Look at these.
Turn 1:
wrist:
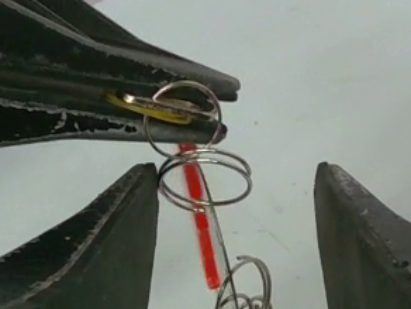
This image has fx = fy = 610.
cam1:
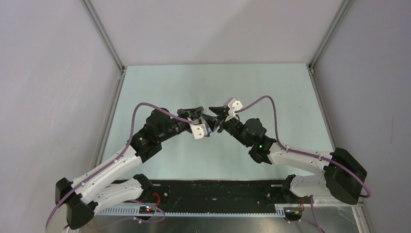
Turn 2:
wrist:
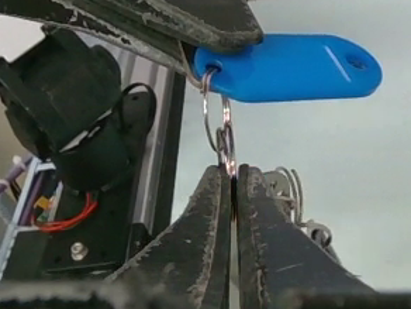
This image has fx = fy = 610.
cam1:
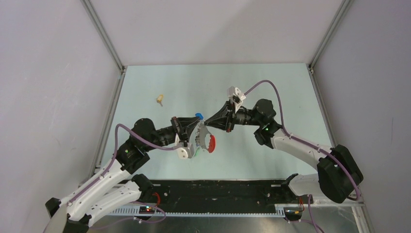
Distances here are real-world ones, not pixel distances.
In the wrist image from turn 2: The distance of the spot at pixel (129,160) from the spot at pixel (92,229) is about 6.8 cm.
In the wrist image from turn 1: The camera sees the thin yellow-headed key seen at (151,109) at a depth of 13.6 cm.
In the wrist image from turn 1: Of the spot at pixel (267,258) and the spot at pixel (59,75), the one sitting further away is the spot at pixel (267,258).
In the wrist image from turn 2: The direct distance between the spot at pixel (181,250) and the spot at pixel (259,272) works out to 1.4 cm.
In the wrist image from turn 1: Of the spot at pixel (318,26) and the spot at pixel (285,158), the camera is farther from the spot at pixel (318,26).
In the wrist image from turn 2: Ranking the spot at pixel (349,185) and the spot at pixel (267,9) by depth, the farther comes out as the spot at pixel (267,9).
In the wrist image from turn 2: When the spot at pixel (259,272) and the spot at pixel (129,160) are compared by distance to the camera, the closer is the spot at pixel (259,272).
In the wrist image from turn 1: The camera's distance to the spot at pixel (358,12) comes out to 64.8 cm.
